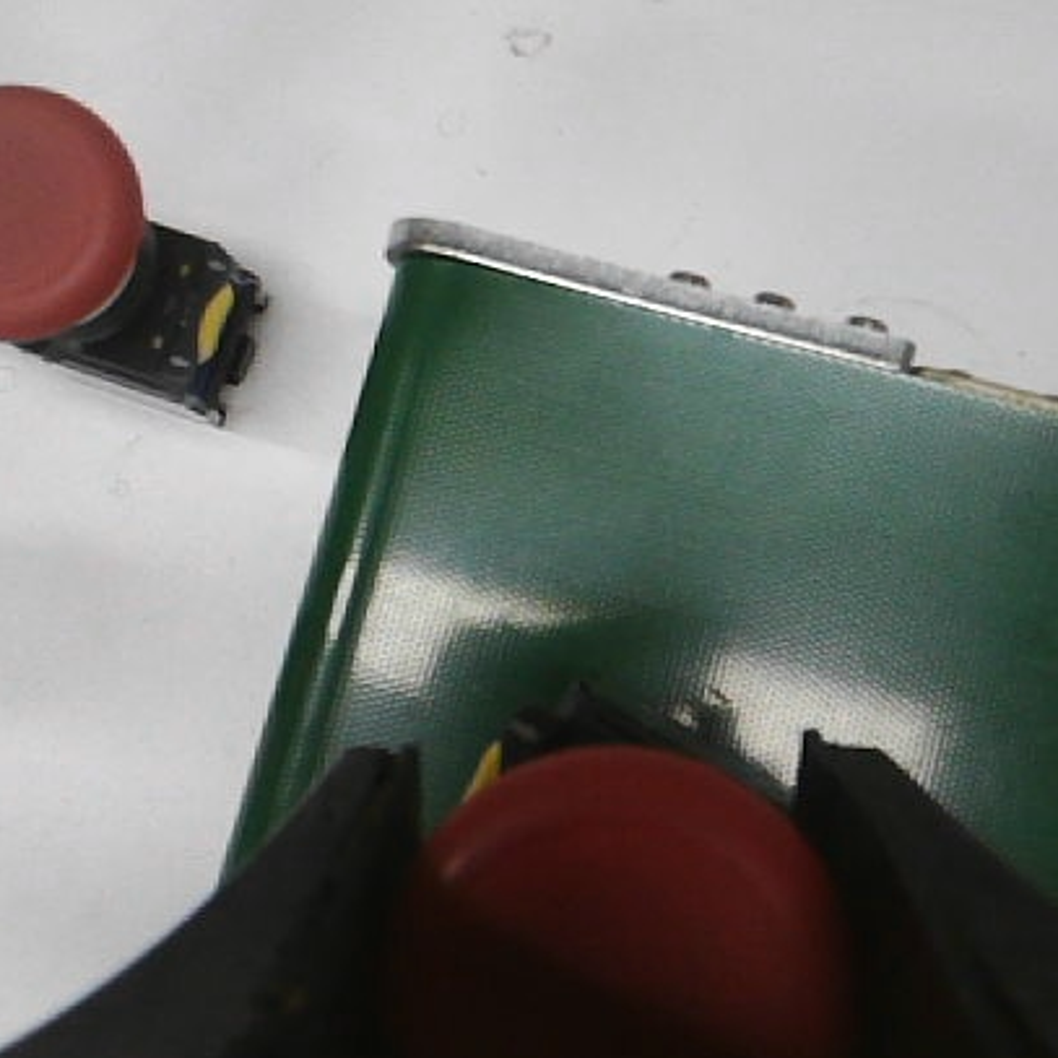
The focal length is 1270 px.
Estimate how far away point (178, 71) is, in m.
0.267
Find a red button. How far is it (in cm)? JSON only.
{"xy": [9, 196], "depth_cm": 18.7}
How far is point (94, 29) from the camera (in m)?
0.269
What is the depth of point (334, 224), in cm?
26.4
